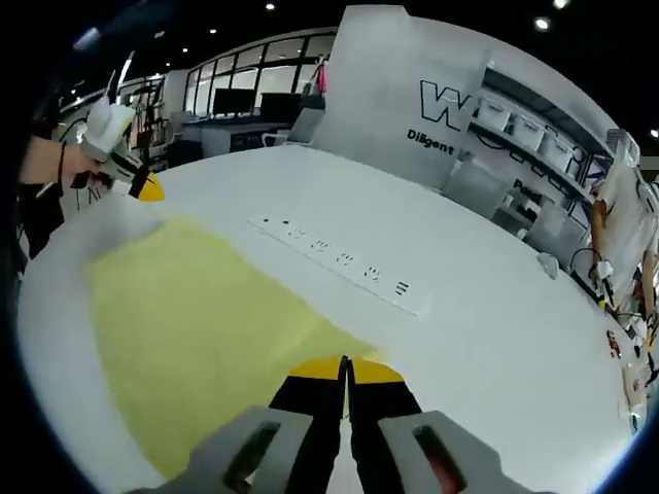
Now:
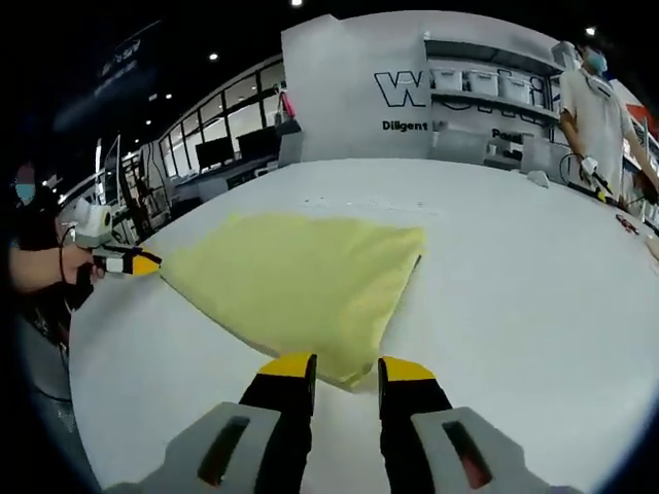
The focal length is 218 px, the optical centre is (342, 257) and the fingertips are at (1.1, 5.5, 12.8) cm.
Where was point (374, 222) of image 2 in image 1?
[326, 315]
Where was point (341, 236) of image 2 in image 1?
[284, 320]
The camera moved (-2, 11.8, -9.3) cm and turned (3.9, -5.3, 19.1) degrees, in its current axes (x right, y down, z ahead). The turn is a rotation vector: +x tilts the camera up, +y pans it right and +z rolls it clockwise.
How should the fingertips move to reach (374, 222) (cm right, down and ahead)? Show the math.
Same point in image 1: (326, 315)
Lens distortion: small
With the camera's turn undone = (326, 315) rotated by (-3.9, 5.3, -19.1) degrees = (368, 330)
Disparity in y = 330 - 222 = 108 px
Pixels from centre = 330 - 257 = 73 px
Depth = (focal length * move down - pixels from centre * move ahead) / disparity = (218 * 11.8 - 73 * (-9.3)) / 108 = (2572.4 - (-678.9)) / 108 = 3251.3 / 108 = 30.1 cm
Right of the camera = (x - centre x) * depth / focal length = (374 - 342) * 30.1 / 218 = 4.4 cm
Down from the camera = (y - centre y) * depth / focal length = (222 - 257) * 30.1 / 218 = -4.8 cm
From the fingertips = (right, down, depth) - fingertips = (4.4, -4.8, 30.1) - (1.1, 5.5, 12.8) = (3.3, -10.3, 17.3) cm
Would the fingertips close on that exact spot? no
